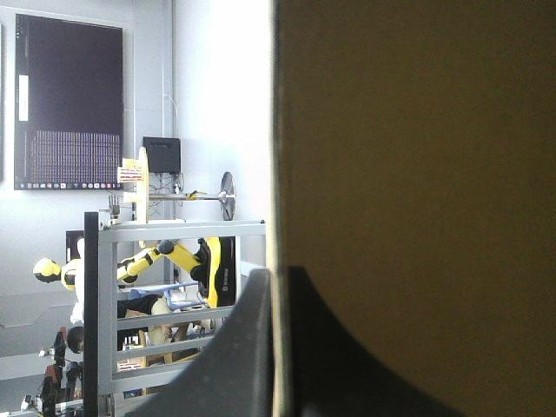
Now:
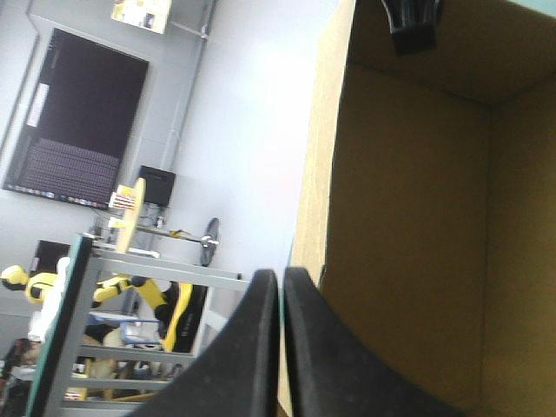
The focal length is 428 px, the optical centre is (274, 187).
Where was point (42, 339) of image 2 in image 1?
[82, 321]
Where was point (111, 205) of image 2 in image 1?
[120, 180]
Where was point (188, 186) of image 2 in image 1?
[195, 148]
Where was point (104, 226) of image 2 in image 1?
[120, 203]
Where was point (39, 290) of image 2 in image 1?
[73, 277]
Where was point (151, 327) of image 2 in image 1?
[194, 290]
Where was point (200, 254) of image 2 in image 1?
[221, 211]
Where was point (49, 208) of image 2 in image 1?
[64, 199]
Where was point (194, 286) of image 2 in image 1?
[220, 239]
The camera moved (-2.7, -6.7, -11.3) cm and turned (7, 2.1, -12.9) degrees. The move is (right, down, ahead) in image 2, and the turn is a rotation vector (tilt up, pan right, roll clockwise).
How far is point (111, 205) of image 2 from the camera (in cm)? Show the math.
Same point in image 1: (120, 180)
Lens distortion: small
Corrected for the turn = (120, 180) rotated by (-7, -2.1, 12.9) degrees = (102, 196)
Disparity in x = 102 - 111 = -9 px, too small to triangulate
Estimated depth ≈ 325.8 cm
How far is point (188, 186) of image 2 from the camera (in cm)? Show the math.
Same point in image 1: (195, 148)
Lens distortion: small
Corrected for the turn = (195, 148) rotated by (-7, -2.1, 12.9) degrees = (184, 181)
Disparity in y = 181 - 186 = -5 px, too small to triangulate
Estimated depth ≈ 467.4 cm
